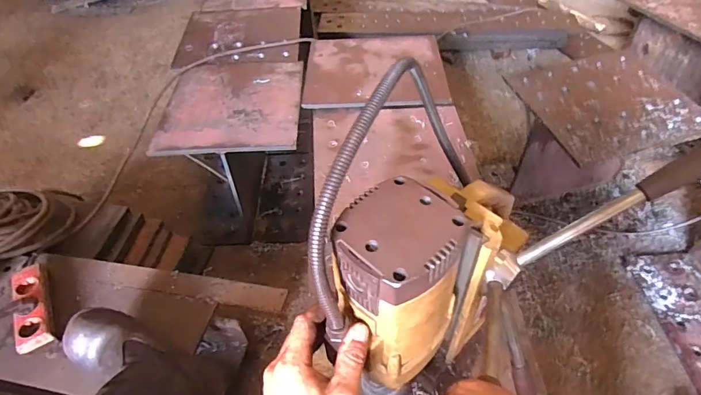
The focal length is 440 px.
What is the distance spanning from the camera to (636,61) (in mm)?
1885

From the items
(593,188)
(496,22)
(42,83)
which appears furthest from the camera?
(42,83)

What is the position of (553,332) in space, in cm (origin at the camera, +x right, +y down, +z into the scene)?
(52.8, 35.0, 113.8)

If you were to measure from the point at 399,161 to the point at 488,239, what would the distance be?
65.8 centimetres

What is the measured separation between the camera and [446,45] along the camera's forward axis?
2.148 metres

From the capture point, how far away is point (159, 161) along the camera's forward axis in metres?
1.767

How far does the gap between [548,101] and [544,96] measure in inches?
0.79

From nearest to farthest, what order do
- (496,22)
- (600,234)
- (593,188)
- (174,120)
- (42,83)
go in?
1. (174,120)
2. (600,234)
3. (593,188)
4. (496,22)
5. (42,83)

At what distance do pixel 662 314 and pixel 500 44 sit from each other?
141.2 centimetres

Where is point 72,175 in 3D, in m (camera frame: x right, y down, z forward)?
(-1.071, -0.083, 1.692)

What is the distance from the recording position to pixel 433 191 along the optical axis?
0.388m

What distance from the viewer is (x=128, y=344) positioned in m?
0.688

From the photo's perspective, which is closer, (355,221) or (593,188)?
(355,221)

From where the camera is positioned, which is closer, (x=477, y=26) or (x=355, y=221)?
(x=355, y=221)

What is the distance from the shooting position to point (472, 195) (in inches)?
18.02

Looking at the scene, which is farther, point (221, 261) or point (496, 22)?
point (496, 22)

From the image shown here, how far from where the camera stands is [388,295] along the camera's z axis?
1.139 feet

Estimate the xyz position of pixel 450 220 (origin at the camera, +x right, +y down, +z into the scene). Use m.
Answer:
(0.084, 0.019, 0.365)

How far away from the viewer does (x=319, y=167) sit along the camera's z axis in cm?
104.1

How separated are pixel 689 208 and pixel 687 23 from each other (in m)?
0.629

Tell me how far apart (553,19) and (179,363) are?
2.292 meters

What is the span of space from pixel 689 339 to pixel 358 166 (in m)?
0.971

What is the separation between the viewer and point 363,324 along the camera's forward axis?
1.302 ft
